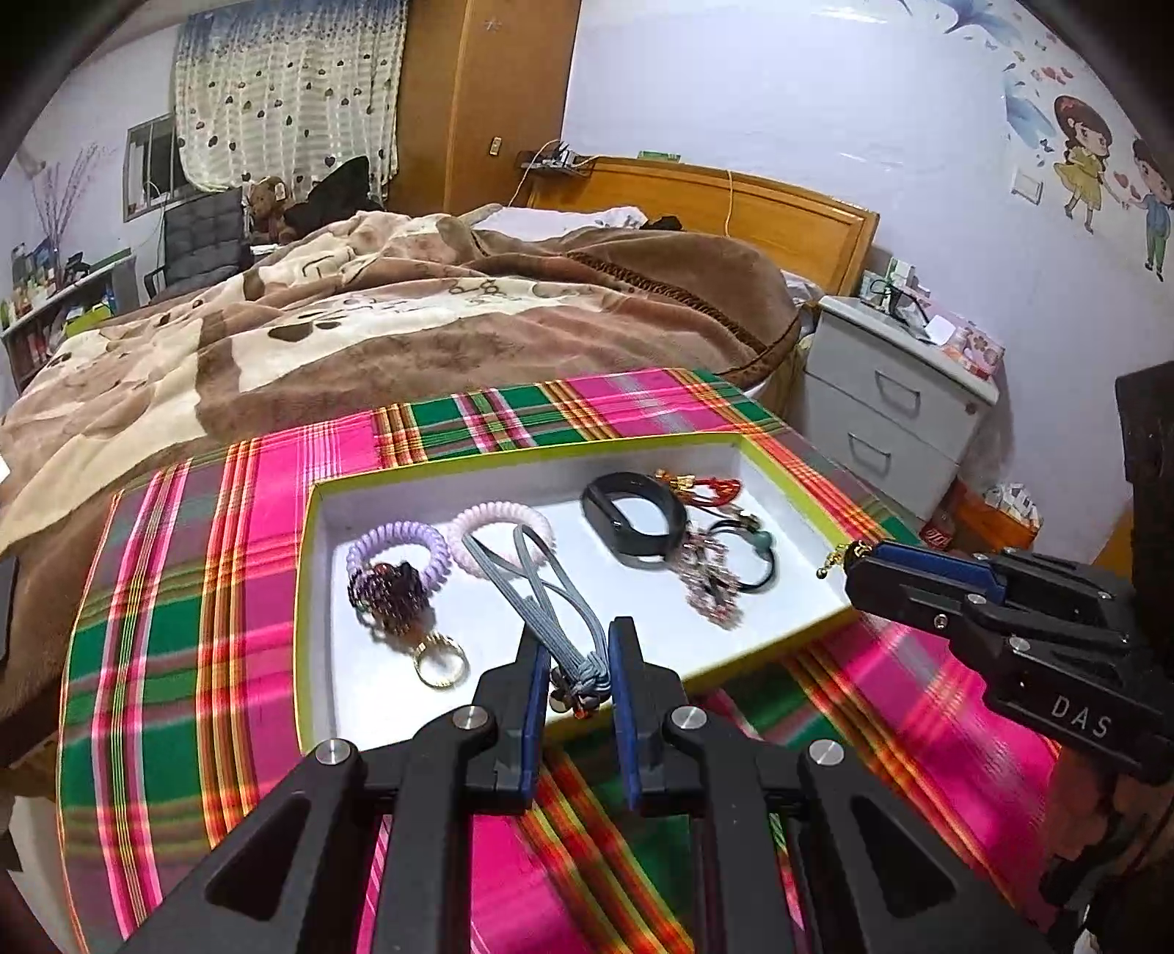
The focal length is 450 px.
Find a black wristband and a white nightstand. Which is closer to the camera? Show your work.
Black wristband: at (605, 518), depth: about 24.0 cm
White nightstand: at (882, 402), depth: about 71.8 cm
Comparison: 24.0 < 71.8
Answer: black wristband
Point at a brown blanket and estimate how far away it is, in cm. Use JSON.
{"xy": [381, 310], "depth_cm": 66.5}
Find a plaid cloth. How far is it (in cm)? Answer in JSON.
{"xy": [205, 561], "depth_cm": 19.5}
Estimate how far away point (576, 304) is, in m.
0.812
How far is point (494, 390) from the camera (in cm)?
37.2
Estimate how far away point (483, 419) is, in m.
0.335
